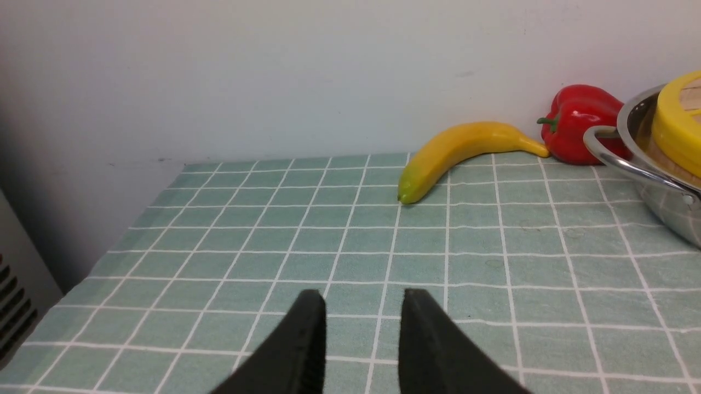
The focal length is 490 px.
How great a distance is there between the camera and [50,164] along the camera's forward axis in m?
0.658

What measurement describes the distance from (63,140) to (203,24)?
26.1cm

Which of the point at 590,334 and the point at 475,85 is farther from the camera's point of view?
the point at 475,85

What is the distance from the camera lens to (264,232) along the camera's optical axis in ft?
1.509

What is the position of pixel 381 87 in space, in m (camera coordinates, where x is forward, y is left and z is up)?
(0.527, -0.030, 0.124)

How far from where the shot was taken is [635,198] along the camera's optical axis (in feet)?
1.419

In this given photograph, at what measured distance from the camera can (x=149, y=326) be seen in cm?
37.2

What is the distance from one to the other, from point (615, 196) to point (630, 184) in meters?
0.027

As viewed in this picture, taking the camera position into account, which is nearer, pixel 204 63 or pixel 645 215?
pixel 645 215

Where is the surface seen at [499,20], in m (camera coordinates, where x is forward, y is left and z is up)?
(0.472, -0.139, 0.174)

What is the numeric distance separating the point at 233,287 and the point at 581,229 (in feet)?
0.944

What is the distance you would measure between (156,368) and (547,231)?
31.5 centimetres

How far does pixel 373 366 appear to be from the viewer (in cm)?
31.6

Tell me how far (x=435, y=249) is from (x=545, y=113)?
0.718 ft

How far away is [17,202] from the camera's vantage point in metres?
0.704

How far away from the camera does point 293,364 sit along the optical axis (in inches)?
3.22

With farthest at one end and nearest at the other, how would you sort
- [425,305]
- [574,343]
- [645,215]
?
1. [645,215]
2. [574,343]
3. [425,305]

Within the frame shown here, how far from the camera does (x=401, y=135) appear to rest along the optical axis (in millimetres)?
557

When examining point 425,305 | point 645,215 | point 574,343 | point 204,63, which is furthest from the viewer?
point 204,63

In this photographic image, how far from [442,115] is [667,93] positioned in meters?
0.212

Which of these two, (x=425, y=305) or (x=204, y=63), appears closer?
(x=425, y=305)

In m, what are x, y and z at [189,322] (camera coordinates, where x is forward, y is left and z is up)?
(0.372, 0.122, -0.089)

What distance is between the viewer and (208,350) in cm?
34.5
